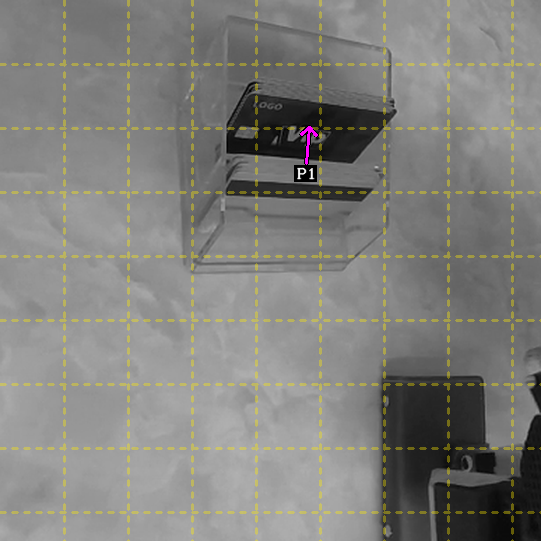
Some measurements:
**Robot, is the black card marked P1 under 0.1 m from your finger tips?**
No

